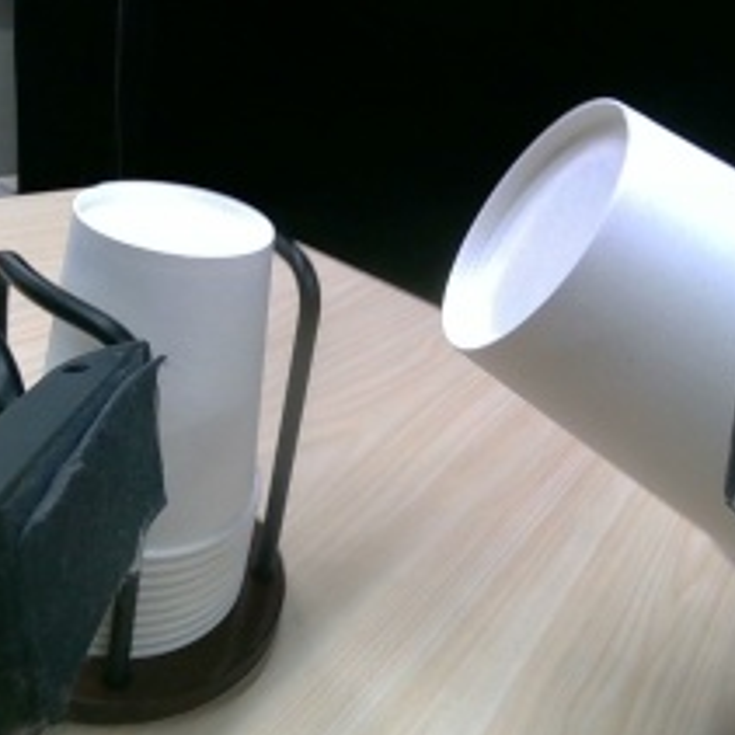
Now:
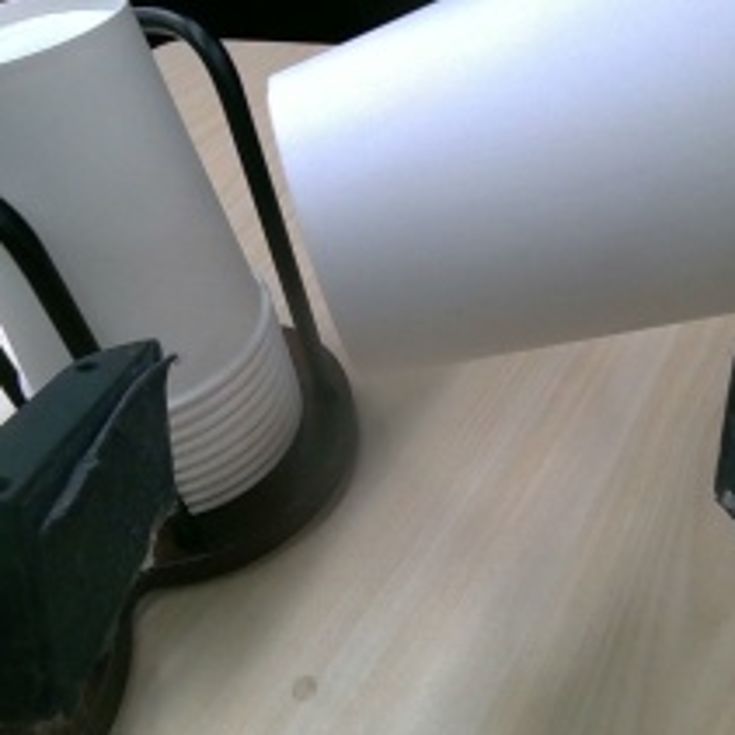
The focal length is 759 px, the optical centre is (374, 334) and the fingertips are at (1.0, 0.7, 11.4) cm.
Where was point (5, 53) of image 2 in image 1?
[187, 249]
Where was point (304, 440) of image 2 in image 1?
[238, 613]
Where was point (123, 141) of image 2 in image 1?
[232, 339]
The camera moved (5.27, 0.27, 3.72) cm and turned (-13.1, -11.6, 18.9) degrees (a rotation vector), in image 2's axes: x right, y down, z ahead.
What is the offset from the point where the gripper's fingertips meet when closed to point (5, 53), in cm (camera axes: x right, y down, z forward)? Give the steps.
Match in image 1: (187, 249)
Lens distortion: small
Without the rotation = (187, 249) rotated by (13.1, 11.6, -18.9) degrees = (291, 116)
Disparity in x = 291 - 5 = 286 px
Pixels from centre = 291 - 374 = -83 px
Depth = (focal length · move right - pixels from centre · move ahead) / disparity = (759 · 5.27 - (-83) · 3.72) / 286 = (3999.93 - (-308.76)) / 286 = 4308.69 / 286 = 15.1 cm
Right of the camera = (x - centre x) · depth / focal length = (5 - 374) · 15.1 / 759 = -7.3 cm
Down from the camera = (y - centre y) · depth / focal length = (53 - 334) · 15.1 / 759 = -5.6 cm
Offset = (right, down, depth) - fingertips = (-7.3, -5.6, 15.1) - (1.0, 0.7, 11.4) = (-8.3, -6.3, 3.7) cm
Between the fingers? no
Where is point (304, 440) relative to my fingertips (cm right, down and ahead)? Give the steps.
Match in image 1: (238, 613)
Lens distortion: small
Without the rotation = (238, 613) rotated by (13.1, 11.6, -18.9) degrees = (458, 432)
Disparity in x = 458 - 304 = 154 px
Pixels from centre = 458 - 374 = 84 px
Depth = (focal length · move right - pixels from centre · move ahead) / disparity = (759 · 5.27 - 84 · 3.72) / 154 = (3999.93 - 312.48) / 154 = 3687.45 / 154 = 23.9 cm
Right of the camera = (x - centre x) · depth / focal length = (304 - 374) · 23.9 / 759 = -2.2 cm
Down from the camera = (y - centre y) · depth / focal length = (440 - 334) · 23.9 / 759 = 3.3 cm
Offset = (right, down, depth) - fingertips = (-2.2, 3.3, 23.9) - (1.0, 0.7, 11.4) = (-3.2, 2.6, 12.5) cm
Between the fingers? no
